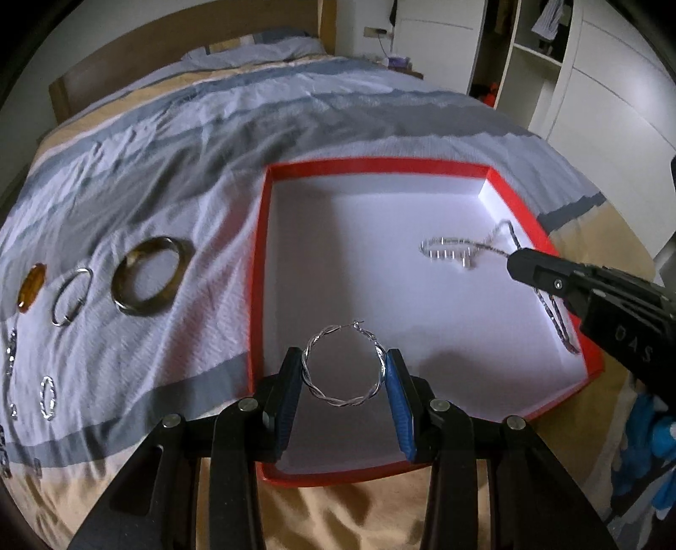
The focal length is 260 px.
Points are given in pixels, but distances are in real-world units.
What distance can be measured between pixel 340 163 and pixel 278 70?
88.2cm

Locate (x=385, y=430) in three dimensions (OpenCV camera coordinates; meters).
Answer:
(0.022, 0.076, 0.123)

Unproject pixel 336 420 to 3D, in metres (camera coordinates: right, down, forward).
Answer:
(-0.004, 0.070, 0.125)

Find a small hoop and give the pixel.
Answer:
[47,397]

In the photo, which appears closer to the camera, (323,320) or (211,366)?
(211,366)

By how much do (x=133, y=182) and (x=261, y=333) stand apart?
31.2 centimetres

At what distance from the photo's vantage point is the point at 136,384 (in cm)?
11.6

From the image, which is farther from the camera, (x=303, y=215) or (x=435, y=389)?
(x=303, y=215)

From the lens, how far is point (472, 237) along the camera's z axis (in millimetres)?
199

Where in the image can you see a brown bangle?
[148, 280]

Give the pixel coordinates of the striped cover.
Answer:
(178,140)

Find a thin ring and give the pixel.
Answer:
[72,303]

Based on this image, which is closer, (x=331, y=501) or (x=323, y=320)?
(x=331, y=501)

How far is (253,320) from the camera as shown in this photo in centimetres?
12.1

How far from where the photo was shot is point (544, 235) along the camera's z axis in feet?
0.50

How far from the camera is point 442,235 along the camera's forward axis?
0.20 meters

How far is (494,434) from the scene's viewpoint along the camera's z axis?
0.06 metres

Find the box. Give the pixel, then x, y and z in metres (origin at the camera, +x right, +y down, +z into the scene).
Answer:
[380,164], at (0.030, -0.101, 0.194)

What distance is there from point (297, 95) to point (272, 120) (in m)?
0.17

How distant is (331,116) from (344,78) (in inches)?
15.73

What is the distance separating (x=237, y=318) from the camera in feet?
0.47

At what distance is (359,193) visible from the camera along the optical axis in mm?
215
